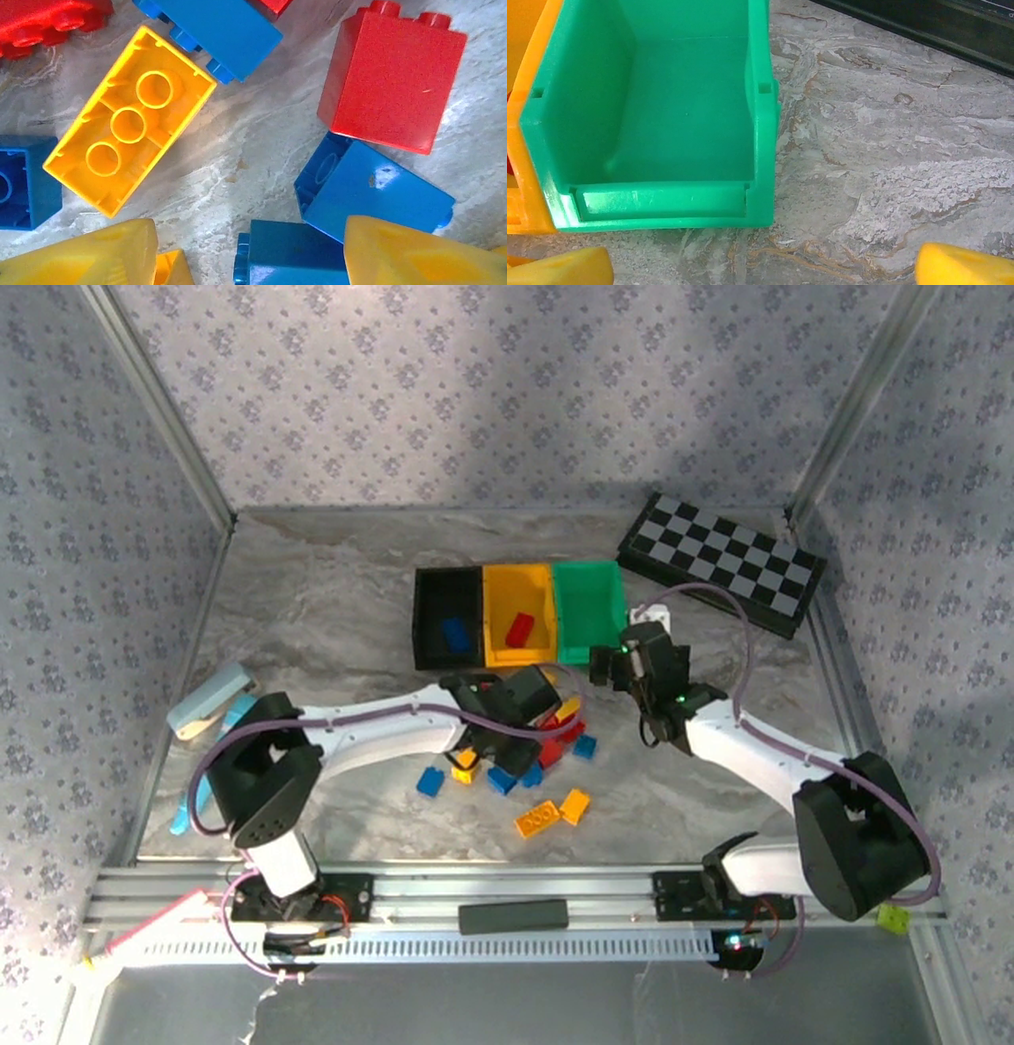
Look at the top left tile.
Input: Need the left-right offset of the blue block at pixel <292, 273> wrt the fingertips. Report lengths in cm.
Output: 1.5 cm right
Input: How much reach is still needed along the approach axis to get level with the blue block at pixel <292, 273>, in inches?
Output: 0.4 in
